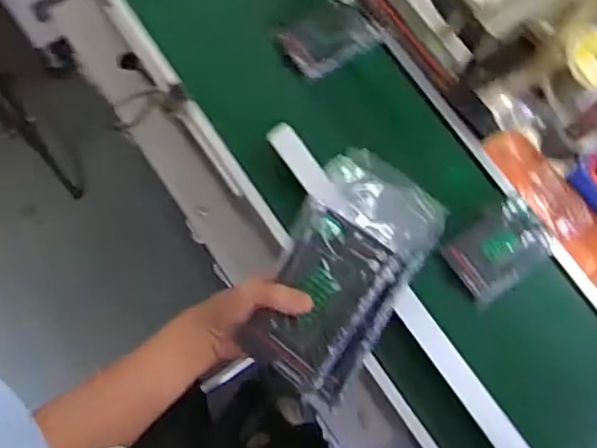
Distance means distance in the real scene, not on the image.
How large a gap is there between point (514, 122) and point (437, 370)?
15.83 inches

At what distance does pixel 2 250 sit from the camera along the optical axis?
61.39 inches

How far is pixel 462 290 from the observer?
751mm

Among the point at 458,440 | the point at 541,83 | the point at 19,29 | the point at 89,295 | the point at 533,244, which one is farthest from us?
the point at 89,295

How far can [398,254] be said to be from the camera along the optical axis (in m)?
0.496

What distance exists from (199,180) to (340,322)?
45.7 cm

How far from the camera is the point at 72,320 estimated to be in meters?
1.591

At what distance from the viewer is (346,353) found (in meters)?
0.485

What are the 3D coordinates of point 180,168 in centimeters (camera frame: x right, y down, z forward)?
(-16.7, -7.8, 87.2)

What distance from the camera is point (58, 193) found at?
1.579 m

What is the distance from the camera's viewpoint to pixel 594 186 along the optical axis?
0.817 metres

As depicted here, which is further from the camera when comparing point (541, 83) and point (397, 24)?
point (541, 83)

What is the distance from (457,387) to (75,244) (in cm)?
119.4

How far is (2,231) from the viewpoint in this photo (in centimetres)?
155.8

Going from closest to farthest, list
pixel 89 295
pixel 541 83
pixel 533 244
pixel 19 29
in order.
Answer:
1. pixel 533 244
2. pixel 541 83
3. pixel 19 29
4. pixel 89 295

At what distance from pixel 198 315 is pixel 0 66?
1218mm

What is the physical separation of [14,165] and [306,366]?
131.2 centimetres

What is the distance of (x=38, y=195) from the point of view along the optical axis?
1.573 metres

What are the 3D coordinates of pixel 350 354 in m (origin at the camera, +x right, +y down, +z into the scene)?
(0.041, 0.103, 0.486)

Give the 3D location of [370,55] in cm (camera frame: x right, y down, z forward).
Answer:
(10.1, -23.4, 85.4)

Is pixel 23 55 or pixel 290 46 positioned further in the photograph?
pixel 23 55

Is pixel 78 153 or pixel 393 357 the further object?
pixel 78 153

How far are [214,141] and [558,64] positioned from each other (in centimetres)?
49.4
